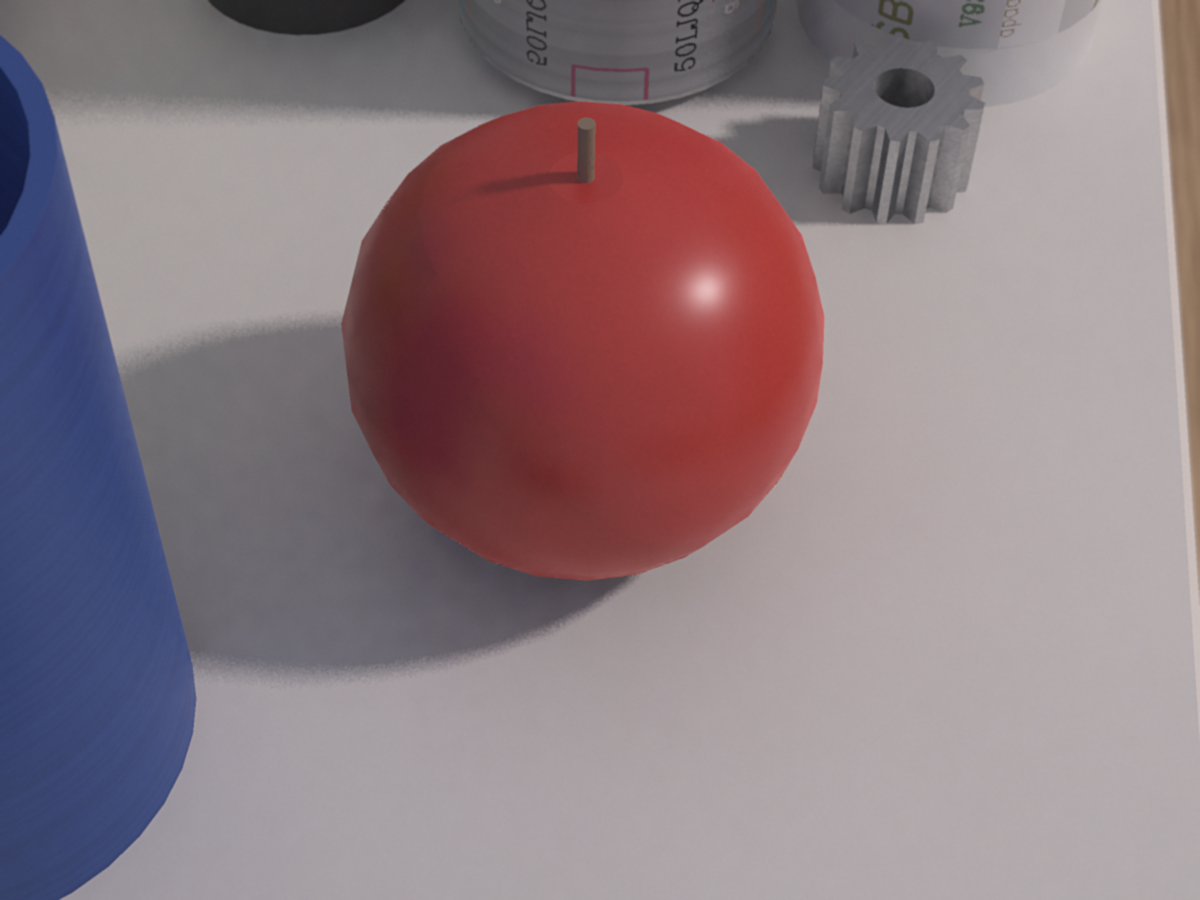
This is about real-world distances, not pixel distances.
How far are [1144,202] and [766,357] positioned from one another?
132 mm

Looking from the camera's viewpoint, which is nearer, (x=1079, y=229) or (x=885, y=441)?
(x=885, y=441)

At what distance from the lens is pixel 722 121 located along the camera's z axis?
40.3 centimetres

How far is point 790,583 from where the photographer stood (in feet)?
1.087

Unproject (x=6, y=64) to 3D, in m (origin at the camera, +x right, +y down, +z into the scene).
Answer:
(-0.070, -0.045, 0.238)

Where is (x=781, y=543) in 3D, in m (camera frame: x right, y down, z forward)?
(0.030, 0.016, 0.336)

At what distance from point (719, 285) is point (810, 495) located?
67mm

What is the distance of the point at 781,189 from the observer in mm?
391

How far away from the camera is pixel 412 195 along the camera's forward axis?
0.986 ft

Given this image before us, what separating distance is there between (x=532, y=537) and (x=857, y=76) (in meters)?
0.132

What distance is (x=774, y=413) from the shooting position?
296mm

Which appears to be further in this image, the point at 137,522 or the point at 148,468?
the point at 148,468

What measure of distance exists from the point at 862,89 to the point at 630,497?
12.3 cm

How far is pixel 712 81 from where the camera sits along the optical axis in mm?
403

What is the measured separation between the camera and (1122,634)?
0.326 m

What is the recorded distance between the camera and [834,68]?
383 mm

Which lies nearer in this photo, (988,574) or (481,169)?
(481,169)

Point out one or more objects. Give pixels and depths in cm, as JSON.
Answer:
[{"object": "gear", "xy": [897, 129], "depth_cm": 37.1}]
